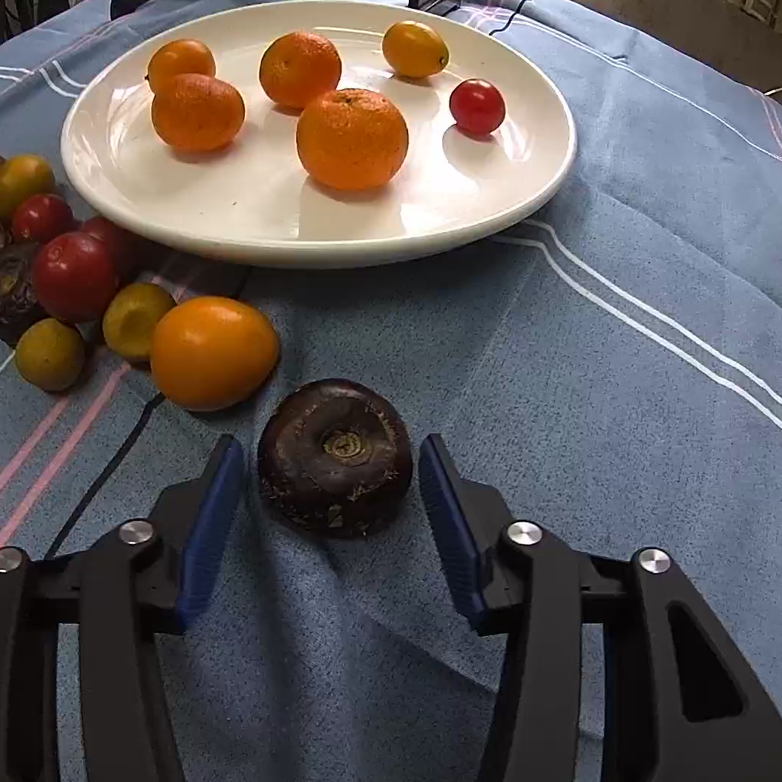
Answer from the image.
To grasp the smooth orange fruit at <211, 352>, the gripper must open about 39 millimetres.
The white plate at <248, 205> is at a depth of 184 millimetres.
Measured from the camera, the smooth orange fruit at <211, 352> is 123 millimetres away.
